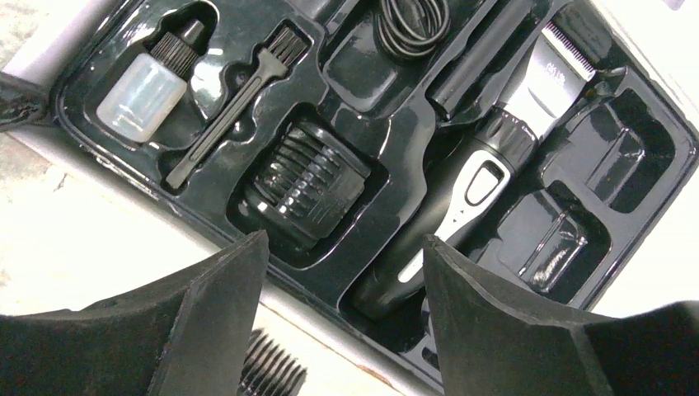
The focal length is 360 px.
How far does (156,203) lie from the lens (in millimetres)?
145

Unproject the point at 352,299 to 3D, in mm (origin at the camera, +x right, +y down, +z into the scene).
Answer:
(-2, 50, 175)

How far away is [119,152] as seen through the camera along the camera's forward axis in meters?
0.138

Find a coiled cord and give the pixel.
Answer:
[413,20]

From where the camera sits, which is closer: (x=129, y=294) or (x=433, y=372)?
(x=129, y=294)

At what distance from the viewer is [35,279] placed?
183 millimetres

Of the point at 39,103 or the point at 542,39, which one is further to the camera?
the point at 542,39

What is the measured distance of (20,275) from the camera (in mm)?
182

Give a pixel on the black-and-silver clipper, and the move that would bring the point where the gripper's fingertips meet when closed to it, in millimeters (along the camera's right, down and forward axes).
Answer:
(487, 165), offset (70, -34, 25)

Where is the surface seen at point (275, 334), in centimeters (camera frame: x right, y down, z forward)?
(-4.8, 8.2, 21.3)

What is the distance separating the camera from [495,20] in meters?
0.166

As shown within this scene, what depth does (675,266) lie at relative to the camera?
271 millimetres

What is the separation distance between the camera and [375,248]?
0.167 metres

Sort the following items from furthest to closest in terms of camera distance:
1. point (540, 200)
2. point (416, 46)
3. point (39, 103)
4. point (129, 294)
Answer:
point (540, 200) > point (416, 46) > point (39, 103) > point (129, 294)

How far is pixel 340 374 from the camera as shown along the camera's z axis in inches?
8.84

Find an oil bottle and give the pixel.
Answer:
[144, 94]

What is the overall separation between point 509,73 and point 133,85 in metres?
0.164

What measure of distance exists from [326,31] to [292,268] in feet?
0.348

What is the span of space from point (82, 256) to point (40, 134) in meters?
0.082

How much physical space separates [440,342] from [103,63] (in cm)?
15.7

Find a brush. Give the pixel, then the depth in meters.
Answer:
(240, 108), 0.147 meters
